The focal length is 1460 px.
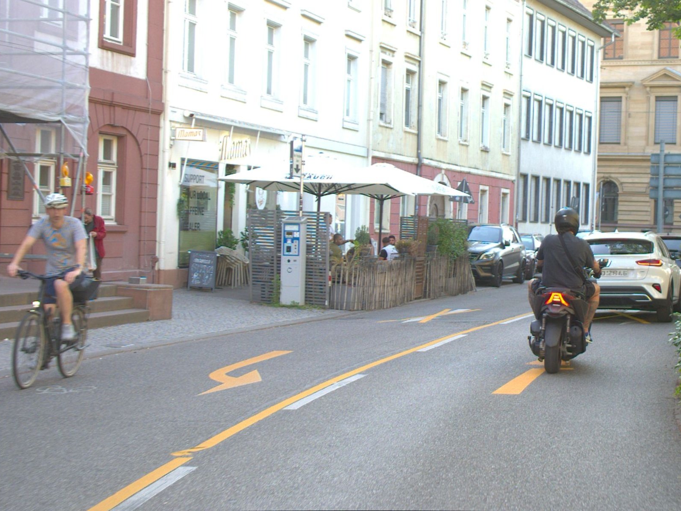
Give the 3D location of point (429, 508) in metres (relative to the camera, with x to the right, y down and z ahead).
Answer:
(0.49, 1.38, 8.04)

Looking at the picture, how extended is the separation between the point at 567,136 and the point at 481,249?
100.0ft

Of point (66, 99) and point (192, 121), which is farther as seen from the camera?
point (192, 121)

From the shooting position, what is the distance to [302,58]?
36.5 metres

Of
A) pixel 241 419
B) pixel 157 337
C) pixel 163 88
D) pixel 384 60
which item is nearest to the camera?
pixel 241 419

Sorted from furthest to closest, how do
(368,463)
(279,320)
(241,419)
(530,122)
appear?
(530,122)
(279,320)
(241,419)
(368,463)

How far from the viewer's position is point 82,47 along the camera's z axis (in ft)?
82.9

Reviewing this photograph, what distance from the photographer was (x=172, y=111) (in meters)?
28.9

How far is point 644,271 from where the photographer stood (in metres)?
23.0

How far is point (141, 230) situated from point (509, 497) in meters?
20.4

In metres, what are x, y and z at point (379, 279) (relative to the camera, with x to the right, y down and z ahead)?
(0.74, 0.45, 28.04)

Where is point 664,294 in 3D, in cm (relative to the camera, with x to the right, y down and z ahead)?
(508, 62, 2281)

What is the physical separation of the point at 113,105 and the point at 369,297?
19.5ft

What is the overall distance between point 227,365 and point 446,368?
2.43m

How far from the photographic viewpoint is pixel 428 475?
9.06 metres

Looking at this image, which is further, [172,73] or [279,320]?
[172,73]

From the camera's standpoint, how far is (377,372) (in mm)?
15389

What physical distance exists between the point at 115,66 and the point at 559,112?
4078 cm

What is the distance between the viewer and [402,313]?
26775 millimetres

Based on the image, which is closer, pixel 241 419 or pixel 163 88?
pixel 241 419

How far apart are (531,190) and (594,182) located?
10.9m

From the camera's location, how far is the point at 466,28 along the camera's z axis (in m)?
51.1

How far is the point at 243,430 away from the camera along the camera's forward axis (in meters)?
10.9
